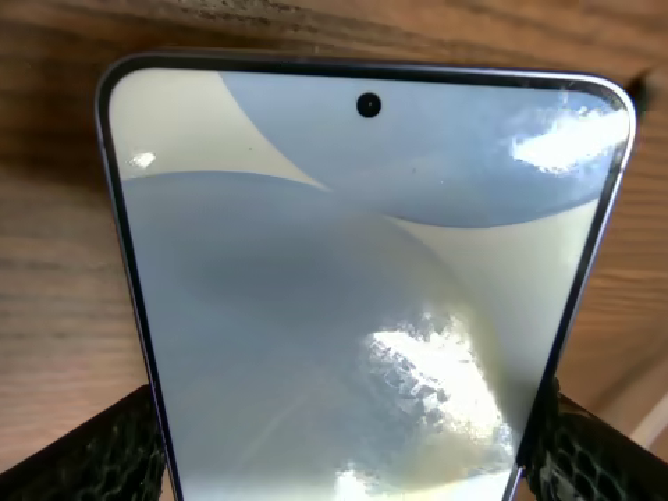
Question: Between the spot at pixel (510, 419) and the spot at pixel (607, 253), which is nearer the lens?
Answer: spot at pixel (510, 419)

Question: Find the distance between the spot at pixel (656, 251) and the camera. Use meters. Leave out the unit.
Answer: 0.309

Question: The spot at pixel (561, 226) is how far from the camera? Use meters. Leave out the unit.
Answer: 0.068

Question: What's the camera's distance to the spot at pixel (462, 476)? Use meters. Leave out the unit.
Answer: 0.090

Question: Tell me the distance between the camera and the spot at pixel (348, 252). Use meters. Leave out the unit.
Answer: 0.069

